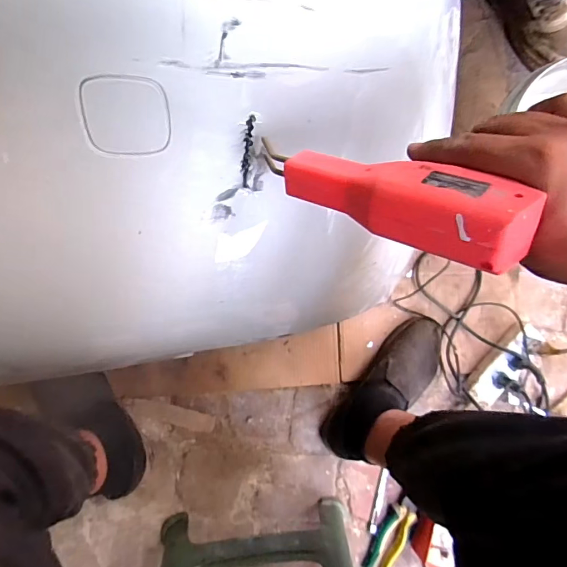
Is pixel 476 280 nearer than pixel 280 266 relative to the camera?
No

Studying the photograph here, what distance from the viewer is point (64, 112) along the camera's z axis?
1.018ft

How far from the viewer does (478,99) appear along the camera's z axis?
736 millimetres

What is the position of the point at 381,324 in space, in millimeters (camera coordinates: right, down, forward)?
(175, 74, 761)

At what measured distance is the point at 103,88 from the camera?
1.000 feet

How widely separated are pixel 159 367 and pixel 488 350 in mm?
579

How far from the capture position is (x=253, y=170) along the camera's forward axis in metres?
0.379

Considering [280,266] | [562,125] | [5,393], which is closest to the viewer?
[562,125]

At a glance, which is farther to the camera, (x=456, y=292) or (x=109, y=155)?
(x=456, y=292)

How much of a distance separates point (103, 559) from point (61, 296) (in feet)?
1.744

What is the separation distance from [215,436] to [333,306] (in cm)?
35.3

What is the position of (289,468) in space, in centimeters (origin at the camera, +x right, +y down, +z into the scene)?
(1.1, 32.0, 74.8)

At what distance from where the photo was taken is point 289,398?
74.4 centimetres

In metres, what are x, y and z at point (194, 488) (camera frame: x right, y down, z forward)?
(-0.150, 0.345, 0.729)

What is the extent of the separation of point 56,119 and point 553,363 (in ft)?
2.902

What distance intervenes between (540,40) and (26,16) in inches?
32.65

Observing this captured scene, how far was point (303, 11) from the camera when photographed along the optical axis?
30.1cm

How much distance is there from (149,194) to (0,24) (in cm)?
14.6

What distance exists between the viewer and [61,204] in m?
0.356

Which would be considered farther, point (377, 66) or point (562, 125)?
point (377, 66)

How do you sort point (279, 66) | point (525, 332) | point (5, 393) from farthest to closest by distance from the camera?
point (525, 332) → point (5, 393) → point (279, 66)

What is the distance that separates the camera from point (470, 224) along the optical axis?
0.231 m

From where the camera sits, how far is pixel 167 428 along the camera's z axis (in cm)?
72.0
